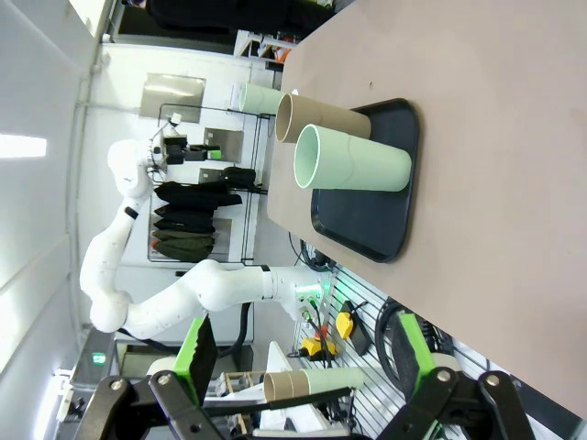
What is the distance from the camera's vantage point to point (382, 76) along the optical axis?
1.787 ft

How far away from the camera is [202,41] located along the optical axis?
3845 millimetres

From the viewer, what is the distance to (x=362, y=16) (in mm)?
606

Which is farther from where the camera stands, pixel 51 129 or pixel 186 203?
pixel 186 203

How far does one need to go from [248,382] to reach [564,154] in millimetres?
3560

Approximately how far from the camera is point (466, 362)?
1.655ft

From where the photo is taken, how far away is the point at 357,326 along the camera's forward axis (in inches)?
32.39

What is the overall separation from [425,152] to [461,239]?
142mm

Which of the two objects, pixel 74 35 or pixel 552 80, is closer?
pixel 552 80

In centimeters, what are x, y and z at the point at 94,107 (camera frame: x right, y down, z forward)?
(-256.1, -152.1, 346.8)

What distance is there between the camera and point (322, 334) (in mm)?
934

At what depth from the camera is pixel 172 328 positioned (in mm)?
3987

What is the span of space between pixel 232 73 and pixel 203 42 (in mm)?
631

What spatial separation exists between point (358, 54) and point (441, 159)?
1.136 feet

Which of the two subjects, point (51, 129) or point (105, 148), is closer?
point (51, 129)

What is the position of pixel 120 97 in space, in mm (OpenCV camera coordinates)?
(-2233, -1645, 3562)

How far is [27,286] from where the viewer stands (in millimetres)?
2228

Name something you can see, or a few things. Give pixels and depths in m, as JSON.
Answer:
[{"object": "tray", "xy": [367, 215], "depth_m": 0.581}]
